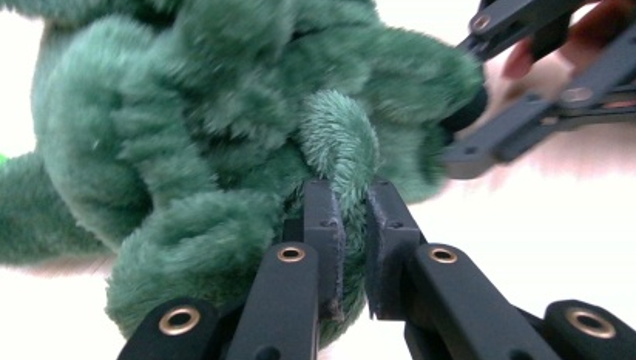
What depth would a depth sensor at the camera report for the spot at pixel [411, 44]?
=> approx. 0.098 m
Which is nearer in depth, the spot at pixel [587, 226] or the spot at pixel [320, 34]?
=> the spot at pixel [320, 34]
Along the viewing direction, how far away is the spot at pixel [334, 127]?
=> approx. 0.093 m
From this vantage point, how far off is the spot at pixel [584, 158]?
=> approx. 0.177 m
The spot at pixel [354, 40]: more than 0.059 m from the lens or not?
=> yes
Work out how far the spot at pixel [423, 227] is from the camera's viewpoint.
=> approx. 0.140 m
